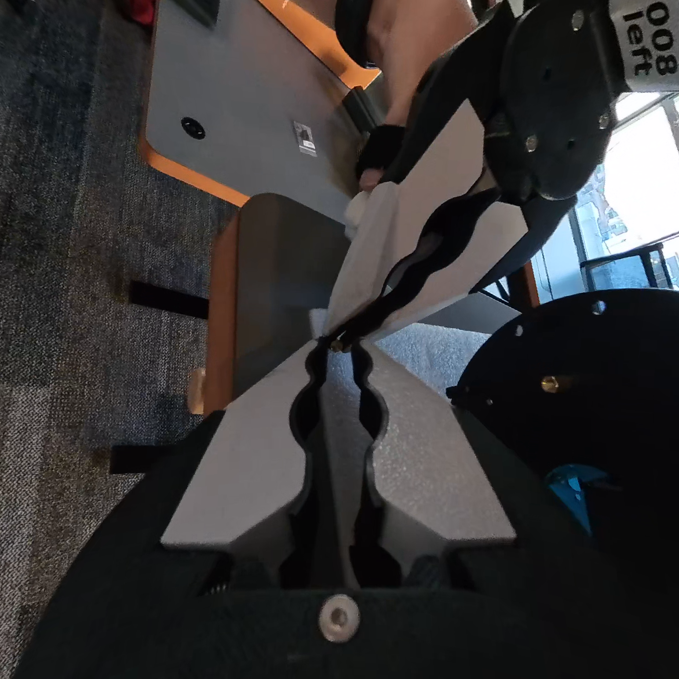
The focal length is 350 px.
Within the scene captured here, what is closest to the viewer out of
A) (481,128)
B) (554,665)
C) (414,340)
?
(554,665)

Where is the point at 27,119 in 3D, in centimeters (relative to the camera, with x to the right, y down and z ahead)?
(-88.6, -61.4, 109.8)

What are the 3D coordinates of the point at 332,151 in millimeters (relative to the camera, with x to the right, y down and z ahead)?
(-12, -395, 805)

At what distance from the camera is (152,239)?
121.9 cm

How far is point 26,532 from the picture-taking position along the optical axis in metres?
0.805

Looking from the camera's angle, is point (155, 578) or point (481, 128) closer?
point (155, 578)

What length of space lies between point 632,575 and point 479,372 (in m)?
0.091

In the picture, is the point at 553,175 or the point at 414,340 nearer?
the point at 553,175

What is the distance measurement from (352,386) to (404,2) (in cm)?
19.5

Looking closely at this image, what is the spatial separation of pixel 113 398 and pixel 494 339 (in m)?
1.116

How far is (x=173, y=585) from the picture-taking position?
0.054 meters

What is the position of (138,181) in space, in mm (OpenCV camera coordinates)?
(-663, -511, 1249)

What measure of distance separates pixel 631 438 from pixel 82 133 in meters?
1.538

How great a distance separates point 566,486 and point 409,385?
9.9 cm

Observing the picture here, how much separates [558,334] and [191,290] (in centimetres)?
127.5

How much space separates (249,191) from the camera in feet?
2.054

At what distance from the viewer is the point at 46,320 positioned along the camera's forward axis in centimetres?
96.9

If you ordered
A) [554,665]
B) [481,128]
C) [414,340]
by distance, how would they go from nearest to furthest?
[554,665] → [481,128] → [414,340]

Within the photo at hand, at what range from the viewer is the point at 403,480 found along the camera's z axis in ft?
0.238

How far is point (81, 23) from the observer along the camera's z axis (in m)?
1.298

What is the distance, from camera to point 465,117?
0.141 metres

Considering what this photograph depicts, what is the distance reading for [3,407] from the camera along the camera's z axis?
0.856 meters
